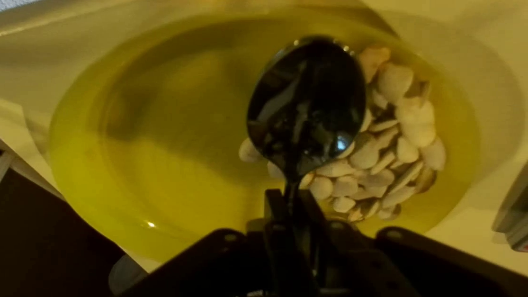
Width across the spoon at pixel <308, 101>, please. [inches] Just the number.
1.9

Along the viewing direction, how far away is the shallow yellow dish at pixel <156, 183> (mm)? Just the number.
190

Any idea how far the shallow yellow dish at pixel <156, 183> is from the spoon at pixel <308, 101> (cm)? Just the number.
10.1

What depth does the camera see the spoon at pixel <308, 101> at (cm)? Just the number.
12.1

